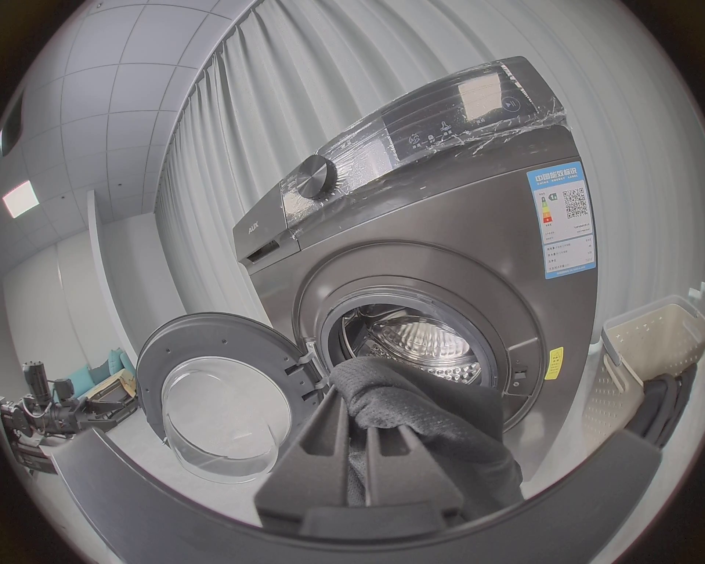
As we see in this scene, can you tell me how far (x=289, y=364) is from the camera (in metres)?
0.367

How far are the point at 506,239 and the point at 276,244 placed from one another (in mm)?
341

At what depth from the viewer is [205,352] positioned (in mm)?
305

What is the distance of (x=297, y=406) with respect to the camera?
375mm

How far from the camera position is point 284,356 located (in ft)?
1.189

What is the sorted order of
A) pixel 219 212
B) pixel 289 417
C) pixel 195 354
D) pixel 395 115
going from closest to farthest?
pixel 395 115 < pixel 195 354 < pixel 289 417 < pixel 219 212

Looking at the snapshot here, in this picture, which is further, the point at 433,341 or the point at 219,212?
the point at 219,212

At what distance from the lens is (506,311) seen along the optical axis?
0.613ft

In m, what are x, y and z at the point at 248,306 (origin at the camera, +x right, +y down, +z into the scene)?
(-0.865, 0.207, 1.443)

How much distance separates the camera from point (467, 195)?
0.164 meters

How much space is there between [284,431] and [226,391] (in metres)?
0.169

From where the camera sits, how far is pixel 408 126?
162 millimetres

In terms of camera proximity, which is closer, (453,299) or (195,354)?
(453,299)

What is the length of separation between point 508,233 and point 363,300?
0.661 ft

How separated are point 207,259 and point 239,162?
111.6 cm

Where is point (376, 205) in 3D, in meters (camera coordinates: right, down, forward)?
(0.027, -0.089, 0.214)

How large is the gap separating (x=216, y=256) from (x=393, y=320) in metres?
1.656

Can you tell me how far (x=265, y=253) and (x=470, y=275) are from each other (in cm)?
35.1

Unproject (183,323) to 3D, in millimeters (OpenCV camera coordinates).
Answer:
(-332, 82, 291)

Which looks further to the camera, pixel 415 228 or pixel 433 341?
pixel 433 341

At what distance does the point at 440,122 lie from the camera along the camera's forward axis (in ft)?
0.473

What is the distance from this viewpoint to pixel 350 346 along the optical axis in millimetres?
459

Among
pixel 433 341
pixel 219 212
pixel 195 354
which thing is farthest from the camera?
pixel 219 212
